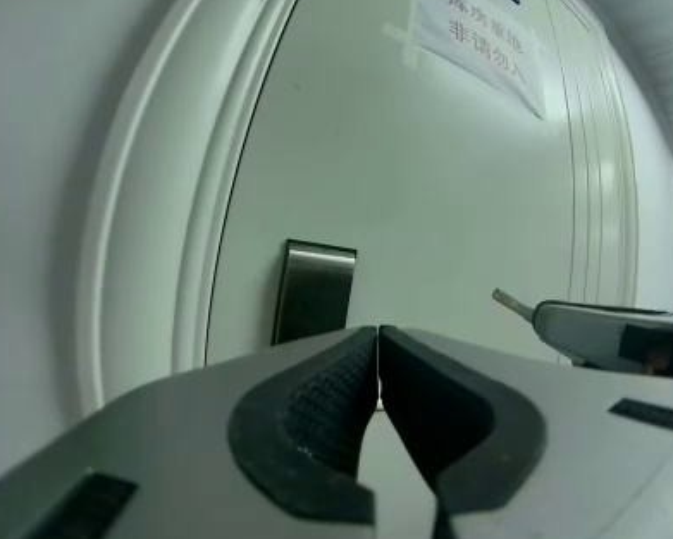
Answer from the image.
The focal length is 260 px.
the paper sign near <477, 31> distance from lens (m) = 0.268
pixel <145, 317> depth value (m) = 0.204
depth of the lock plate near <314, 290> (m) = 0.243
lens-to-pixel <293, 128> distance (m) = 0.227
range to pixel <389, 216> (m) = 0.266
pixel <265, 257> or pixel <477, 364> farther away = pixel <265, 257>
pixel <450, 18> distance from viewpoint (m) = 0.251
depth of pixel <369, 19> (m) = 0.225
